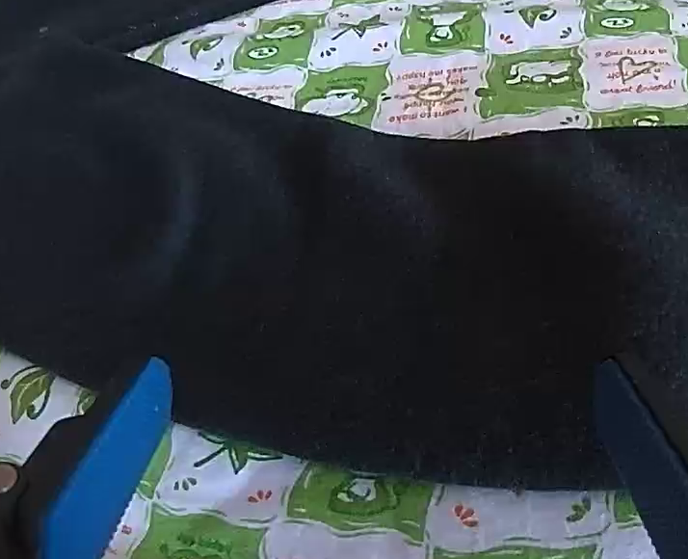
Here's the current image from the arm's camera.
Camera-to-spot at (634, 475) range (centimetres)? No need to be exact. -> 9cm
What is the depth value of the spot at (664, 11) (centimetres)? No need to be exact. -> 21cm
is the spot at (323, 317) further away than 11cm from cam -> Yes
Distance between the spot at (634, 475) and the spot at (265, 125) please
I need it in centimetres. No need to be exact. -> 18cm
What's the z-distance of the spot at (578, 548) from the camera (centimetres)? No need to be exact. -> 12cm
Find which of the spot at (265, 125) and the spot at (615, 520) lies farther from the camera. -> The spot at (265, 125)
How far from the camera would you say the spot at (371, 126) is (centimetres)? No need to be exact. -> 22cm
